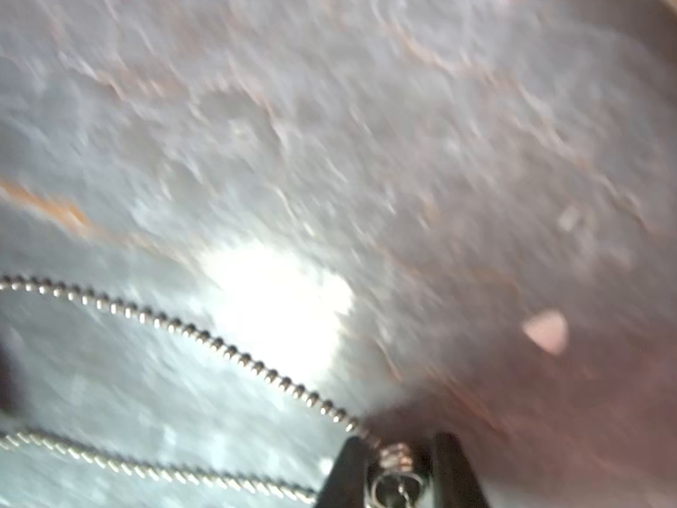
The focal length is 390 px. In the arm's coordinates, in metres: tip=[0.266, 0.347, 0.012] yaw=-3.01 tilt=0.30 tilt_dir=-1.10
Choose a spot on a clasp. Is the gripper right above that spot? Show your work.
Clasp: at (395, 485)
Spot straight below the gripper: (399, 461)
Error right in the image ≈ -0.001 m
Error up in the image ≈ -0.006 m
Image right, in the arm's axes = (cos(yaw), sin(yaw)) = (cos(-3.01), sin(-3.01)) = (-0.991, -0.131)
Image up, in the arm's axes = (-sin(yaw), cos(yaw)) = (0.131, -0.991)
Move = error right × image right + error up × image up = -0.001 × (-0.991, -0.131) + (-0.006) × (0.131, -0.991) = (0.000, 0.006) m
Goal = tip + move = (0.266, 0.347) + (0.000, 0.006) = (0.266, 0.353) m
Distance to move = √(0.000² + 0.006²) = 0.006 m
Lined up (within 0.02 m)? 0.006 < 0.02, so yes
